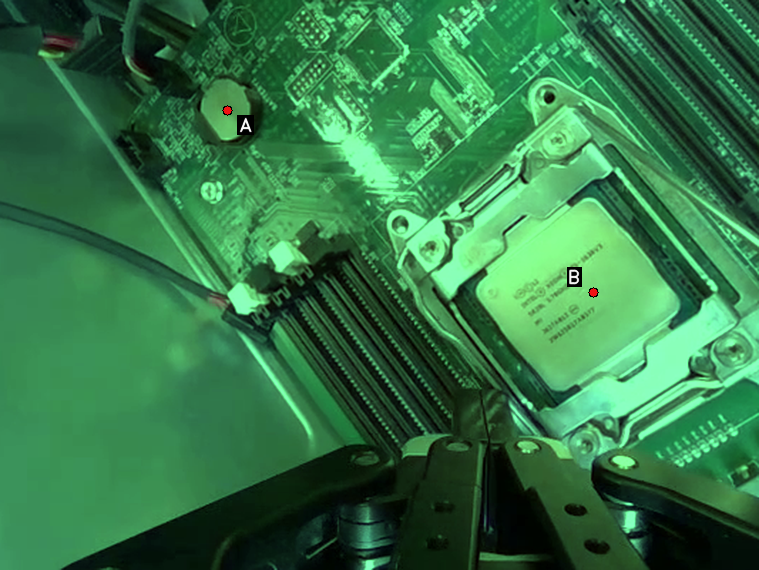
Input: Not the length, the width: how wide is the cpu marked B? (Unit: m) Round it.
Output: ~0.04m.
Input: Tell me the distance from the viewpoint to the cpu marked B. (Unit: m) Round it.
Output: ~0.15m.
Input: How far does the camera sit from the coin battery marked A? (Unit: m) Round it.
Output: ~0.18m.
